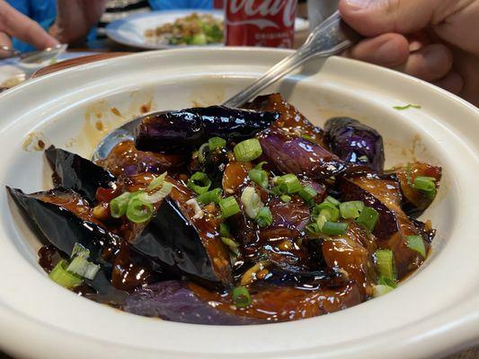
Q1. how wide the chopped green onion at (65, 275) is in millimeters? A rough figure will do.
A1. 10 mm.

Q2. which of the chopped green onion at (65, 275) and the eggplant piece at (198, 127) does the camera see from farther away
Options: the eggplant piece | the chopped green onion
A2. the eggplant piece

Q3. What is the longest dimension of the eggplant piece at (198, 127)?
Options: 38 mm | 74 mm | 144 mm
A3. 74 mm

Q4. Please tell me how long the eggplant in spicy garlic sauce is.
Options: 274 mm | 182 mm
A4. 182 mm

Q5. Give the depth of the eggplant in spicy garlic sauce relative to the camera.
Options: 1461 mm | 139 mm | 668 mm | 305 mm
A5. 305 mm

